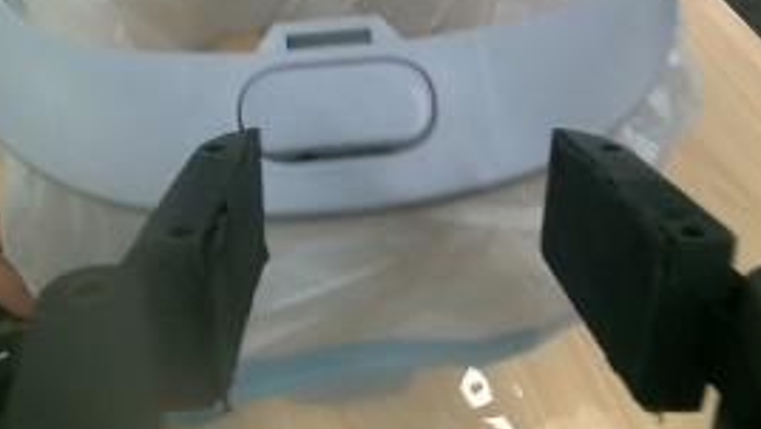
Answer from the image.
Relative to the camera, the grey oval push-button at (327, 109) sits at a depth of 13 cm.
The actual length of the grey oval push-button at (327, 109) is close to 4 cm.
